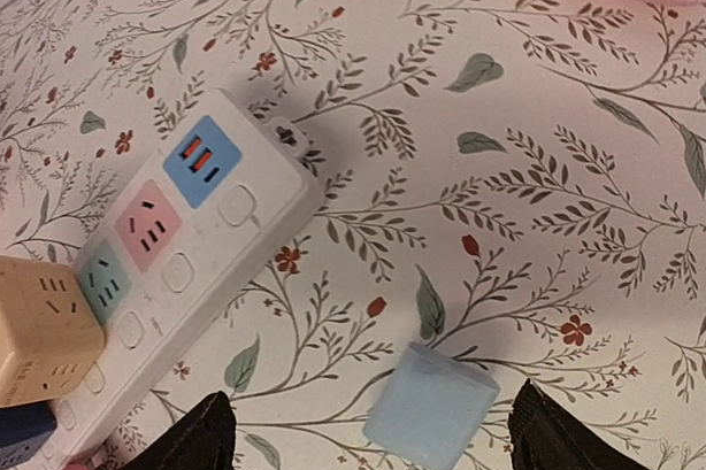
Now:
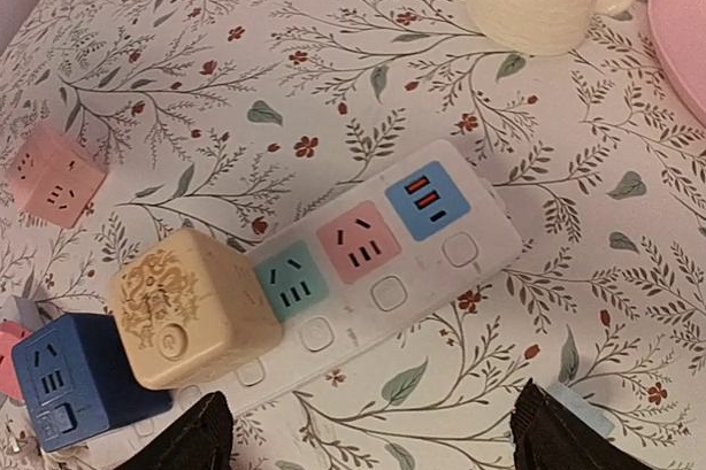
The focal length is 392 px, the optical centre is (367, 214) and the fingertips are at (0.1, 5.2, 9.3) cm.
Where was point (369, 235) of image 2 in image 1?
[154, 214]
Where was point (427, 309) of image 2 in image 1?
[214, 282]
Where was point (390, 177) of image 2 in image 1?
[166, 148]
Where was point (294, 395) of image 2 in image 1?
[154, 395]
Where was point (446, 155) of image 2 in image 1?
[216, 105]
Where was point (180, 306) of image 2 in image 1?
out of view
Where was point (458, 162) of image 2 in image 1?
[228, 109]
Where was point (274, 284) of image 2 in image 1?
[93, 287]
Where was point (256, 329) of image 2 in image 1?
[57, 335]
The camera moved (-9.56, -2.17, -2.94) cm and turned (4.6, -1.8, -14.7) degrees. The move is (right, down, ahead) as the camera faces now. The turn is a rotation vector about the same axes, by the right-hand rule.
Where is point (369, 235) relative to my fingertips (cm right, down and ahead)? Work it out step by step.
In image 1: (154, 214)
Lens distortion: too large to triangulate
Depth ≈ 20.0 cm
Right of the camera = (x - centre x) * depth / focal length = (369 - 367) * 20.0 / 392 = 0.1 cm
Down from the camera = (y - centre y) * depth / focal length = (235 - 214) * 20.0 / 392 = 1.1 cm
Offset = (right, down, depth) - fingertips = (0.1, 1.1, 20.0) - (0.1, 5.2, 9.3) = (0.0, -4.1, 10.7) cm
Between the fingers? no
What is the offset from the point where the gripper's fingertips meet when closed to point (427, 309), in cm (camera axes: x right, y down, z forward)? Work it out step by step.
In image 1: (214, 282)
Lens distortion: small
With the camera's turn undone = (214, 282) rotated by (-4.6, 1.8, 14.7) degrees = (210, 274)
Shift in x = 210 - 427 = -217 px
Pixels from centre = 210 - 367 = -157 px
Depth = (focal length * move right - pixels from centre * move ahead) / shift = (392 * (-9.56) - (-157) * (-2.94)) / (-217) = (-3747.52 - 461.58) / (-217) = -4209.1 / (-217) = 19.4 cm
Right of the camera = (x - centre x) * depth / focal length = (427 - 367) * 19.4 / 392 = 3.0 cm
Down from the camera = (y - centre y) * depth / focal length = (309 - 214) * 19.4 / 392 = 4.7 cm
Offset = (right, down, depth) - fingertips = (3.0, 4.7, 19.4) - (0.1, 5.2, 9.3) = (2.9, -0.5, 10.1) cm
Between the fingers? no
